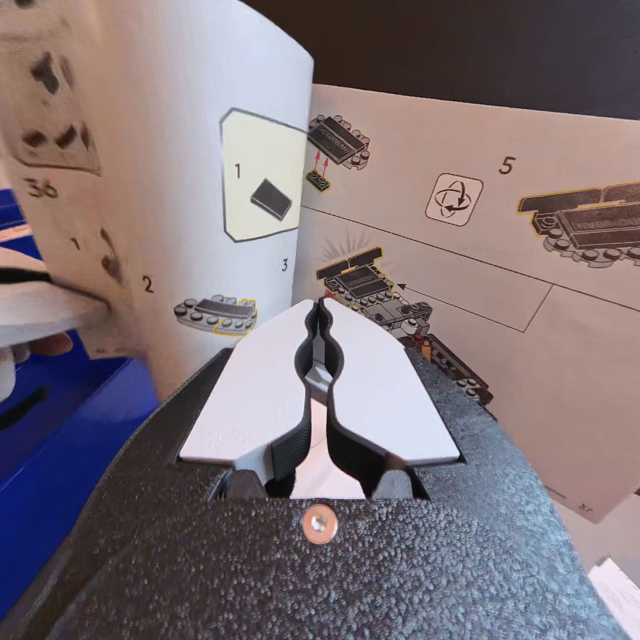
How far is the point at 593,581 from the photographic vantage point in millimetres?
225

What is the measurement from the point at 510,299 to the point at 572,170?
41 mm

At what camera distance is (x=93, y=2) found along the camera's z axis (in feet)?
0.23

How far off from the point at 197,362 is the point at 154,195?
0.06 metres

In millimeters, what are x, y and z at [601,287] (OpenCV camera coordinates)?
(87, -10, 89)

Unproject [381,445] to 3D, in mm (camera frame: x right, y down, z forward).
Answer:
(14, 28, 66)

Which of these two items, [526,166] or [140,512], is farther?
[526,166]

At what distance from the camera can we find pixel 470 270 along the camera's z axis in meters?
0.10

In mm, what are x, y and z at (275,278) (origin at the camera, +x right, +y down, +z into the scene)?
(-18, -17, 121)

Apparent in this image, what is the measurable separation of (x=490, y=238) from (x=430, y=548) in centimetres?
9.2

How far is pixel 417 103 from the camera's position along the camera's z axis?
10.2cm

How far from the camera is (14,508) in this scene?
0.17 metres

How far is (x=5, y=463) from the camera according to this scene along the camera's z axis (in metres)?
0.26

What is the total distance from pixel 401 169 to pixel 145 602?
0.424ft

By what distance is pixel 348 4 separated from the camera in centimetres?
11.3

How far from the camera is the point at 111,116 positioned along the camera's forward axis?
80 mm

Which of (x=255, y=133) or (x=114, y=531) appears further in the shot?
(x=255, y=133)

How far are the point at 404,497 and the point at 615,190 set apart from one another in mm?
103

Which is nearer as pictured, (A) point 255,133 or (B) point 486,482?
(B) point 486,482

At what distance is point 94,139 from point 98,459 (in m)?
0.25

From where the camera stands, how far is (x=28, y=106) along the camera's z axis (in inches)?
3.37
